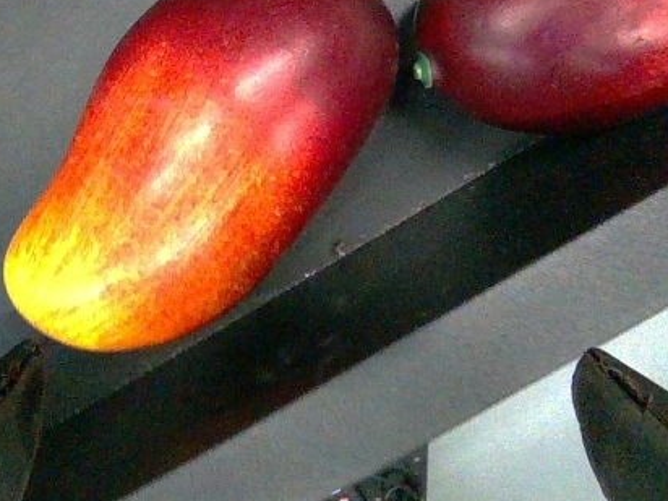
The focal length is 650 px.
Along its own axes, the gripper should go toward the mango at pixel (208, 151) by 1.8 cm left and 1.4 cm up.
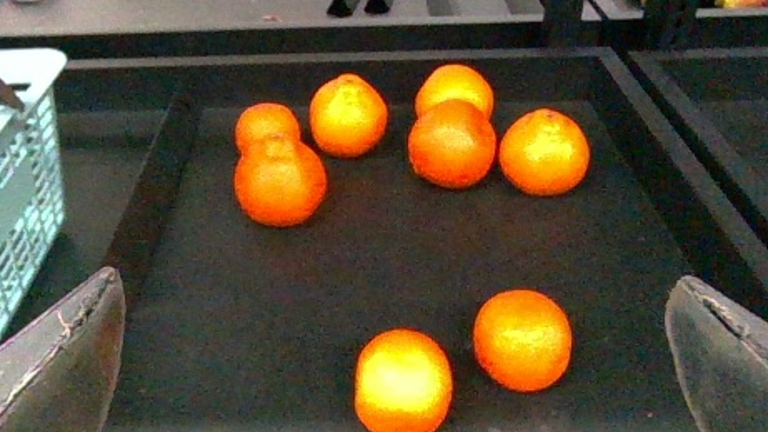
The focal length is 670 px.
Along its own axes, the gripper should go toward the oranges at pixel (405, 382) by 3.8 cm right and 32.0 cm down.
